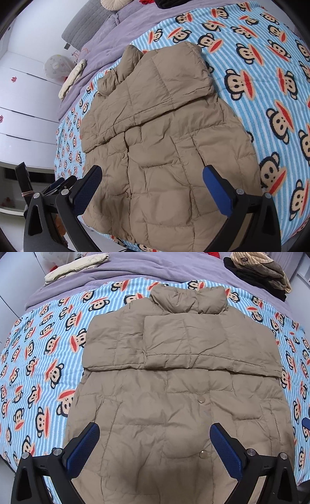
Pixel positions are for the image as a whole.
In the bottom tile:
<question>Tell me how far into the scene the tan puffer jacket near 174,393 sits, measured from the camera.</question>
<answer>around 251mm</answer>
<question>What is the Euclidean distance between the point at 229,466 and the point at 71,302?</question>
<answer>around 675mm</answer>
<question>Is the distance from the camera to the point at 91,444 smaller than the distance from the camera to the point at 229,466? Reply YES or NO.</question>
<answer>NO</answer>
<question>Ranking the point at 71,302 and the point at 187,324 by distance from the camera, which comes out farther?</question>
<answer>the point at 71,302</answer>
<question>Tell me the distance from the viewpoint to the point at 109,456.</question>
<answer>around 197mm</answer>
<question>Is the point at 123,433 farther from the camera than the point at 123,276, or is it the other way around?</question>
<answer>the point at 123,276</answer>
